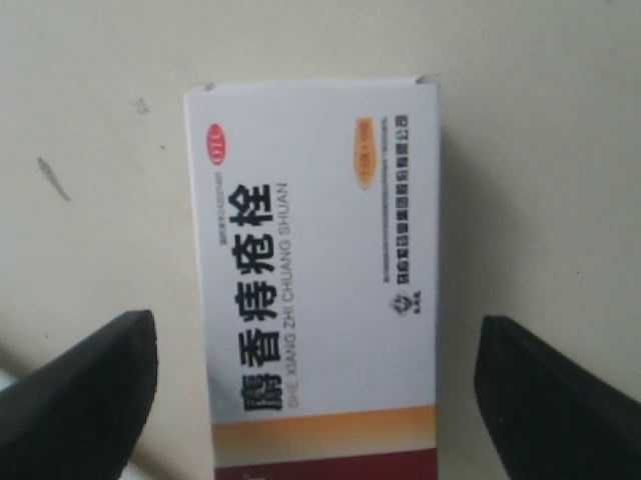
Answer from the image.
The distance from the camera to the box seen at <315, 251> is 11.6 cm.
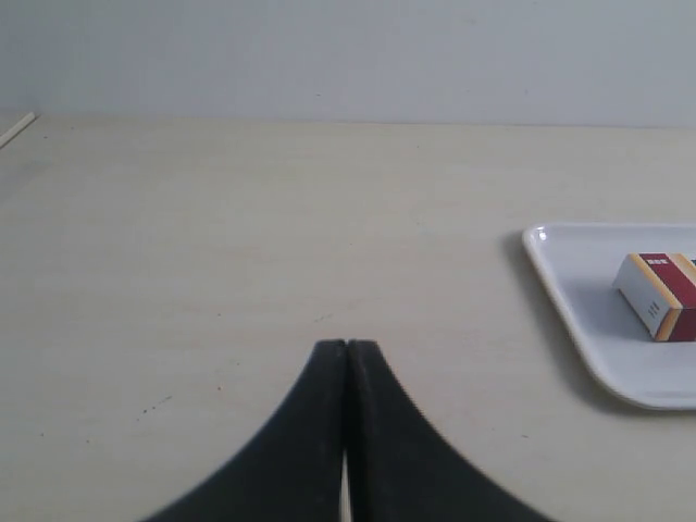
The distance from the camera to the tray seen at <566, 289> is 41.0 cm.
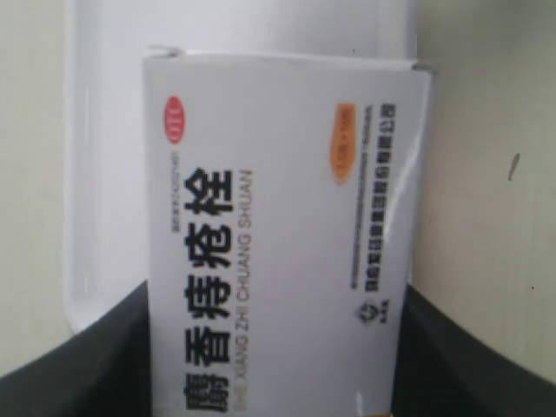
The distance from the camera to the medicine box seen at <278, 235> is 8.3 cm.
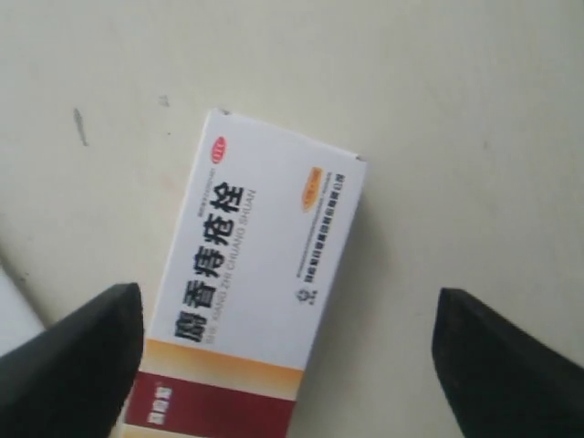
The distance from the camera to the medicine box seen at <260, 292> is 15.7 cm.
